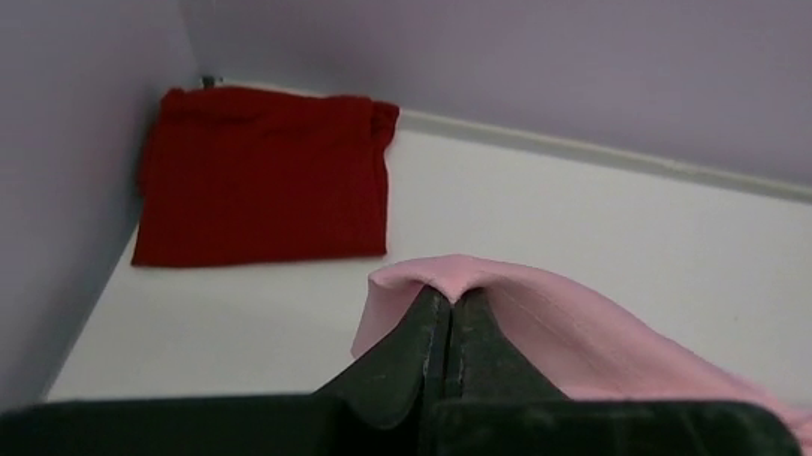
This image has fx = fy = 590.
(1) Determine the physical width of the cloth near x=257, y=175. In mm, please. Return JSON.
Solution: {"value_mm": 249}
(2) Where along the depth axis is the cloth near x=257, y=175, counting from the camera? In mm, please. Return JSON.
Solution: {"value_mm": 611}
